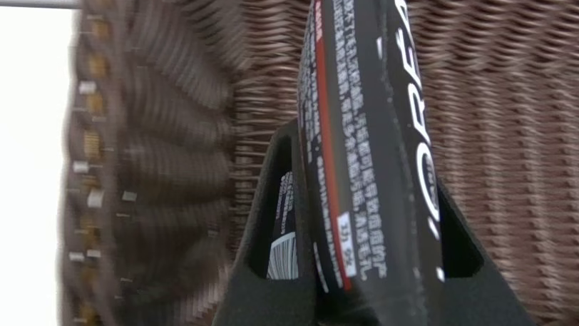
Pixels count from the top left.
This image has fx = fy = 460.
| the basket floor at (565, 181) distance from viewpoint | 23 cm |
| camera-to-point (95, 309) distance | 13 cm |
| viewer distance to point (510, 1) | 19 cm |
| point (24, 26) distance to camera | 25 cm |
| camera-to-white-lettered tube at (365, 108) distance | 7 cm |
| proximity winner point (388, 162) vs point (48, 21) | point (388, 162) |
